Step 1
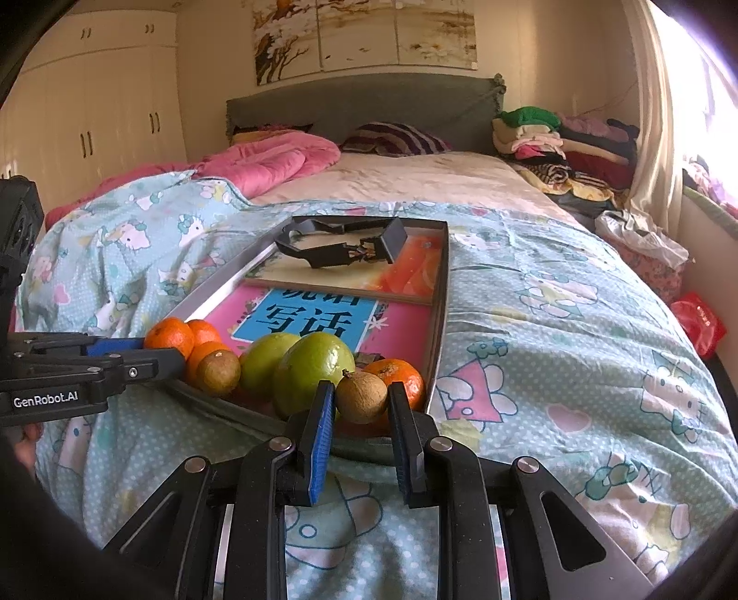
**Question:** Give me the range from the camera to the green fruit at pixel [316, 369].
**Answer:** Approximately 13.2 cm

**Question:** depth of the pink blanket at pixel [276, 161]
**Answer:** Approximately 80.8 cm

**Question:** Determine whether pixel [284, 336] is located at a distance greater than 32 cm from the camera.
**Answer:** No

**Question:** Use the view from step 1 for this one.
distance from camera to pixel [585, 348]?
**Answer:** Approximately 17.9 cm

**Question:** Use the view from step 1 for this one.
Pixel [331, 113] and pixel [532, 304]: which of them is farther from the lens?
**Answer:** Pixel [331, 113]

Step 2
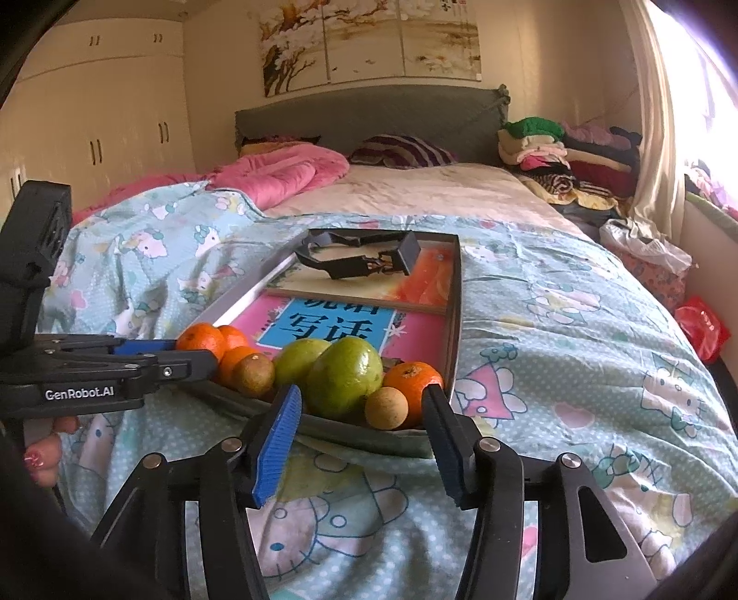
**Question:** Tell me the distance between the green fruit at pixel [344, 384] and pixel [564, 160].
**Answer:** Approximately 175.7 cm

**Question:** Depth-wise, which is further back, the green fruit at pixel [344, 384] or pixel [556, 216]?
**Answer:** Pixel [556, 216]

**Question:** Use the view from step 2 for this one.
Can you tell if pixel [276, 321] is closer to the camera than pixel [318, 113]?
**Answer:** Yes

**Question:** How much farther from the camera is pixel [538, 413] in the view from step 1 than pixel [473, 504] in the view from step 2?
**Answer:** 9.9 cm

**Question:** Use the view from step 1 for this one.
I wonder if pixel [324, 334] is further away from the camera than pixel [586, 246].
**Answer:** No

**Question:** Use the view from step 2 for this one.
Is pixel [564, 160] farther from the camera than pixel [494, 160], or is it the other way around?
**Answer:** Pixel [494, 160]

